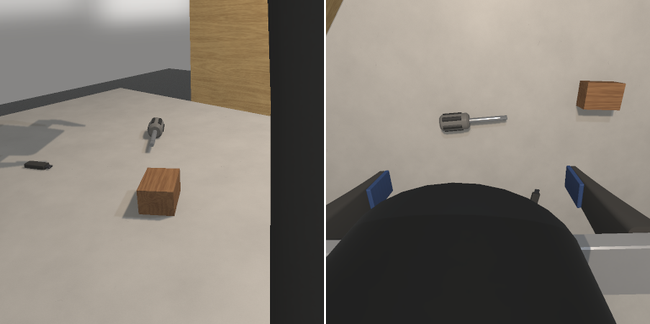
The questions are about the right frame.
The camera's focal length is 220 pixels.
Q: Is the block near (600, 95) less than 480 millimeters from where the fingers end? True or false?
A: True
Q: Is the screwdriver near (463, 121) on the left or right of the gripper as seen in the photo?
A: Confirmed: left.
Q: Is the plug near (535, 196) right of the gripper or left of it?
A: Should be right.
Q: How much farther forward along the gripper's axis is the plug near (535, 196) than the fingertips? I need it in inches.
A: 8.2 inches ahead.
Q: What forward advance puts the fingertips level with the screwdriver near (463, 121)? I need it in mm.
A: 184 millimeters or so.
